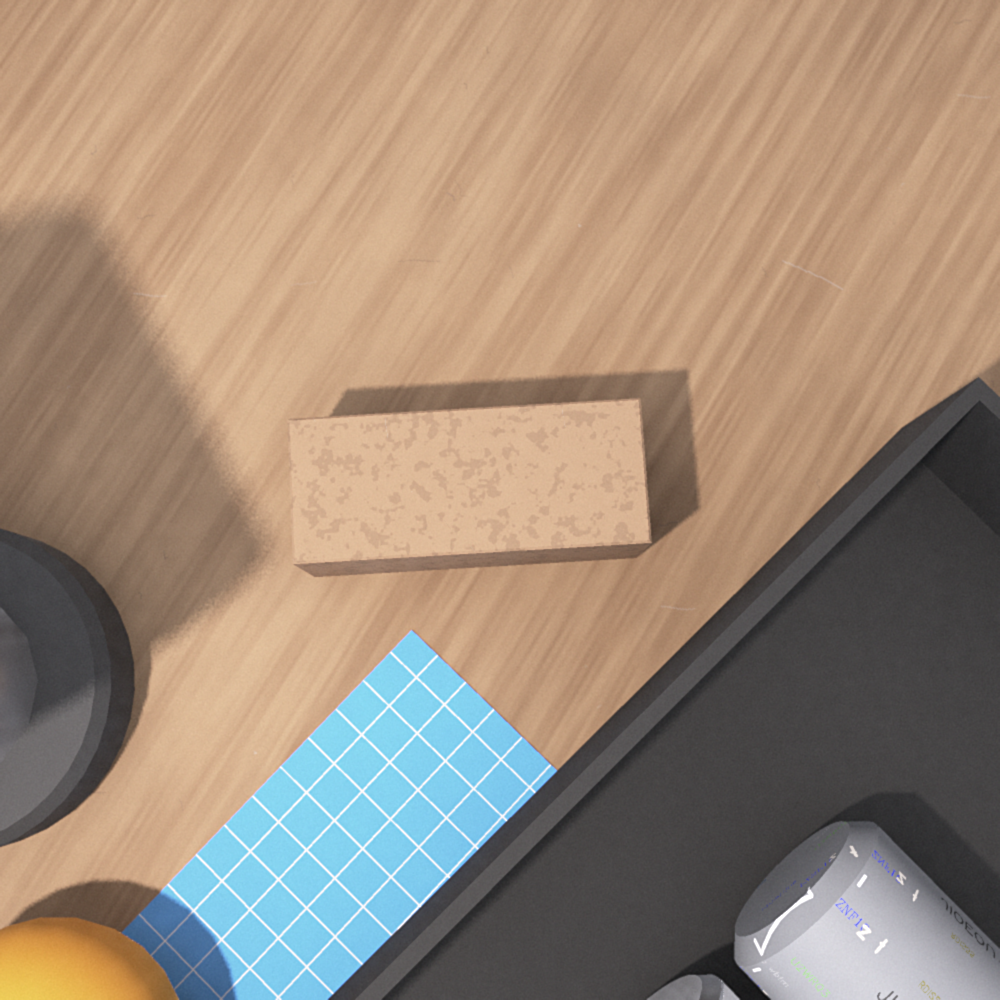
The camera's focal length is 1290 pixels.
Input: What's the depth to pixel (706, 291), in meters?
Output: 0.465
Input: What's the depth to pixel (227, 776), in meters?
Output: 0.441
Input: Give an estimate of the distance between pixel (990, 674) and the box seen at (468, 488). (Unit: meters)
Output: 0.191
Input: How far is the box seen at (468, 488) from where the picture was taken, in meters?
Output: 0.405
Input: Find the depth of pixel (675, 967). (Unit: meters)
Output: 0.428
